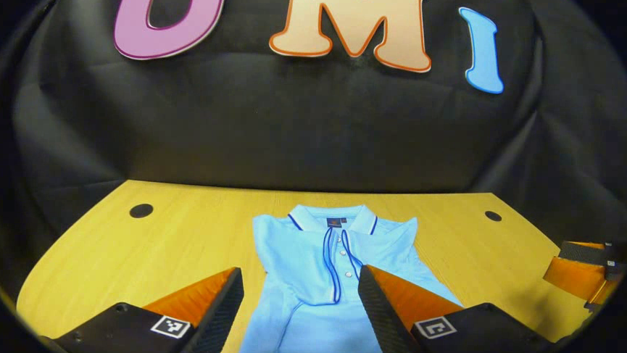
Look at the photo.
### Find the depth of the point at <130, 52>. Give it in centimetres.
27.4 cm.

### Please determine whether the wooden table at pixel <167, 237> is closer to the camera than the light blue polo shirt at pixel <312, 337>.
No.

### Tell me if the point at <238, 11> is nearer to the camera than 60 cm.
Yes.

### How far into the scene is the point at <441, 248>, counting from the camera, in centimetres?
35.2 cm.

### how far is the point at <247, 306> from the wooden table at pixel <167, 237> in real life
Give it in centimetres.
19.4 cm.

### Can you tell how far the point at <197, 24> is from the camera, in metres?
0.283 m.

